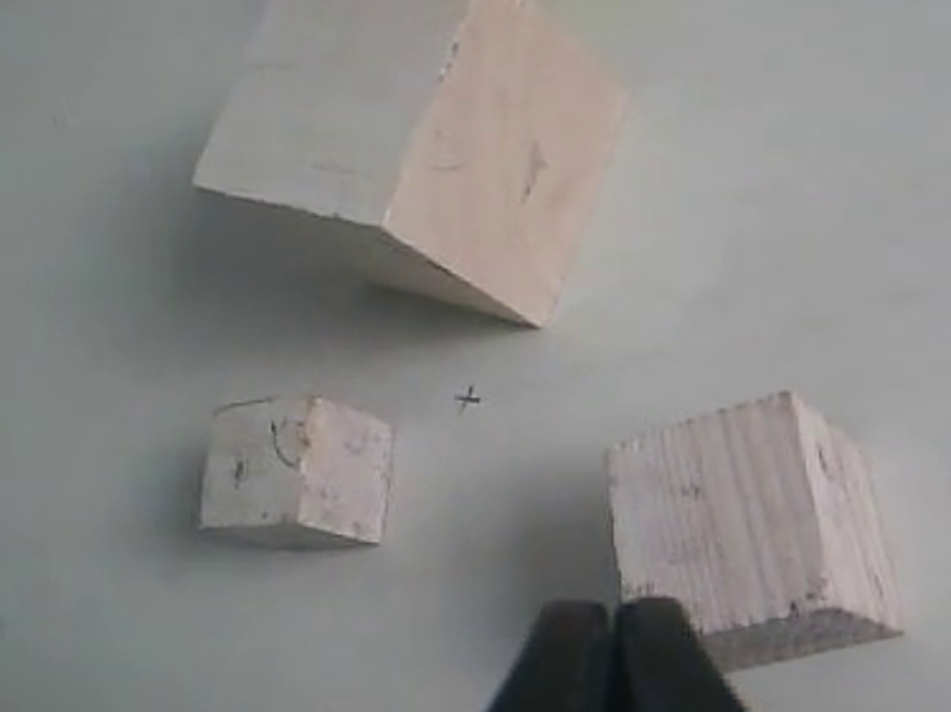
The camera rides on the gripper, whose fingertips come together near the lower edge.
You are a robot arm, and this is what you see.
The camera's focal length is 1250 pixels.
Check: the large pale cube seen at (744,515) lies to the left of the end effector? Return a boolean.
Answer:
False
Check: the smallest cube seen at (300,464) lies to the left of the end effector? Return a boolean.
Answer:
True
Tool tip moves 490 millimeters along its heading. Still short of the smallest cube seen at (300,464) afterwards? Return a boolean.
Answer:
False
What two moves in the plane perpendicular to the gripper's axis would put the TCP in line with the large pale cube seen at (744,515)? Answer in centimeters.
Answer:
3.3 centimeters to the right, 5.9 centimeters down
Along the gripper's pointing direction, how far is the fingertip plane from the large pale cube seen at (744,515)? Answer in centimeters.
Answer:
14.8 centimeters
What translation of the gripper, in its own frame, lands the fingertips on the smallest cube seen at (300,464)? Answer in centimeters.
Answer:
8.6 centimeters to the left, 8.7 centimeters down, 23.1 centimeters forward
